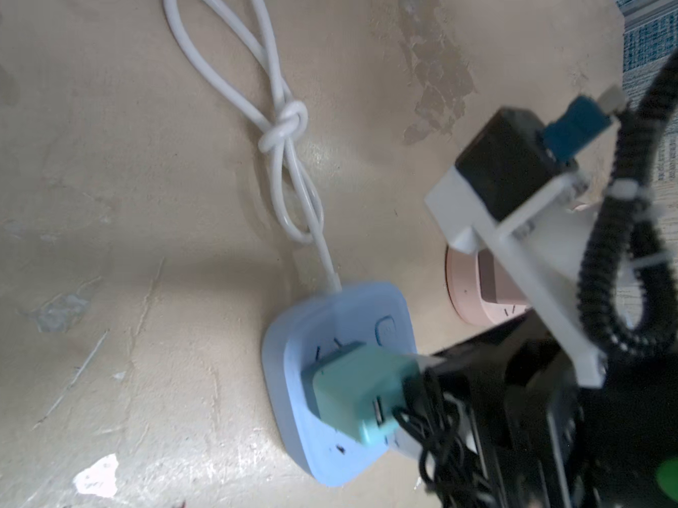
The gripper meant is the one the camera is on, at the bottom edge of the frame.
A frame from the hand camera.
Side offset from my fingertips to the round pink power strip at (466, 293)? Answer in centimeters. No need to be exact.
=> right by 11
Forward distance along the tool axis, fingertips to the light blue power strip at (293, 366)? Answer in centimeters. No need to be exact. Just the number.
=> 8
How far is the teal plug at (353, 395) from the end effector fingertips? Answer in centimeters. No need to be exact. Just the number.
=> 6
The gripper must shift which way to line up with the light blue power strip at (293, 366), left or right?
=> left
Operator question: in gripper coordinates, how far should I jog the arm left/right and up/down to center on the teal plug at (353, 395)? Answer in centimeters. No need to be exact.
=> right by 1; down by 2
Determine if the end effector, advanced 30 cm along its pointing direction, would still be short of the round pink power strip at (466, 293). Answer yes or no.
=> No
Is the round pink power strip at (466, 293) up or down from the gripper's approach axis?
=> down
